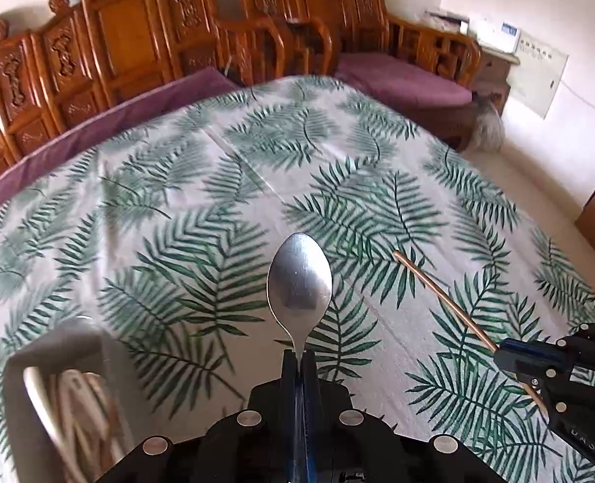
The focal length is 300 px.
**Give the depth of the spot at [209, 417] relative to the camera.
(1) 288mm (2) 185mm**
2

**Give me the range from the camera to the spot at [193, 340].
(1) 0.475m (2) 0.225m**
2

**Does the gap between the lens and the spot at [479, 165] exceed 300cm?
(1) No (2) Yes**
1

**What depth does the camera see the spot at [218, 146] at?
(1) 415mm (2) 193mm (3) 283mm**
1

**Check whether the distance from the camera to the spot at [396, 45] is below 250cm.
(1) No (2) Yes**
2

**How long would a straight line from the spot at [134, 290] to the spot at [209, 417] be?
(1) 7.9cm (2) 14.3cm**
2

